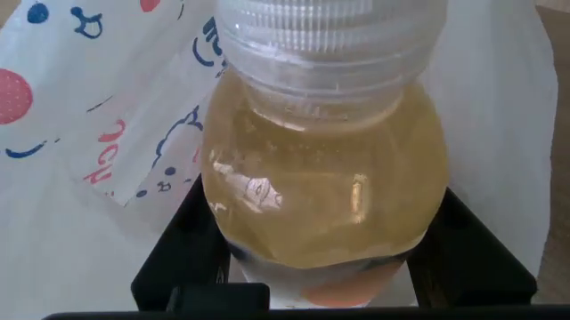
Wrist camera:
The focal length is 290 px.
| camera proximity point [561, 30] vs point [550, 279] | point [550, 279] |
| straight-line distance point [561, 30] to point [550, 279] (metres) | 0.232 |
